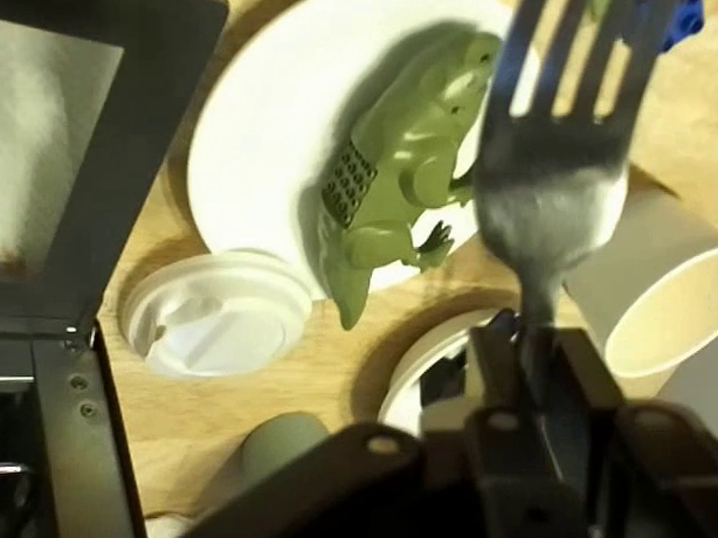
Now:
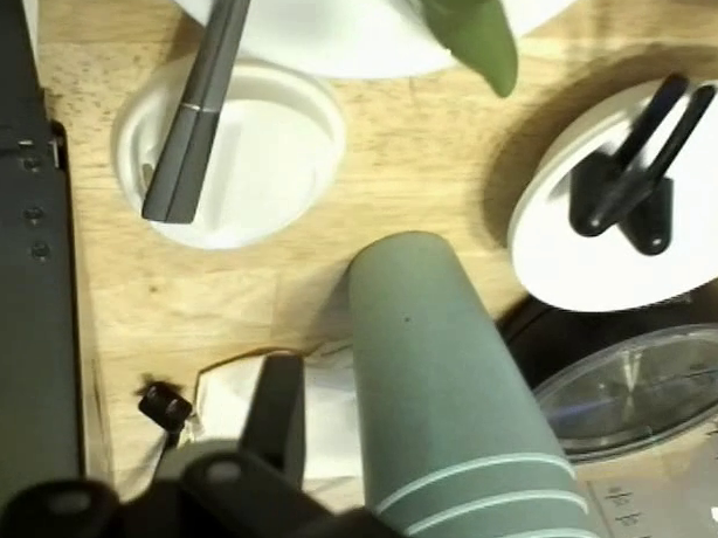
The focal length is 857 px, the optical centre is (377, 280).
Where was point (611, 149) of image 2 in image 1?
[452, 355]
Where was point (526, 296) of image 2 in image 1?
hidden
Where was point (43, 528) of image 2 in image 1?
on the gripper
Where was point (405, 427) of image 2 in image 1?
out of view
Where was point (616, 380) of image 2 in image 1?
hidden
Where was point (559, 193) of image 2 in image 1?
[414, 385]
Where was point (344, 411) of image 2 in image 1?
out of view
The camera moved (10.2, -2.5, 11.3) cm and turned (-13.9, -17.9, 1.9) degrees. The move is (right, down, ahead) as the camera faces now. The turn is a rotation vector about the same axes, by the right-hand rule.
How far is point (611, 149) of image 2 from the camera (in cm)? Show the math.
In image 1: (452, 355)
Lens distortion: small
Corrected for the turn = (452, 355) rotated by (13.9, 17.9, -1.9) degrees = (742, 134)
Parallax in x = 742 − 611 = 131 px
Pixels from centre = 742 − 377 = 365 px
Depth = (focal length × move right − pixels from centre × move ahead) ÷ parallax = (857 × 10.2 − 365 × 11.3) ÷ 131 = (8741.4 − 4124.5) ÷ 131 = 4616.9 ÷ 131 = 35.2 cm
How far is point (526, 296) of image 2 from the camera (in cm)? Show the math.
In image 1: hidden, so can't triangulate
Estimated depth ≈ 48.2 cm
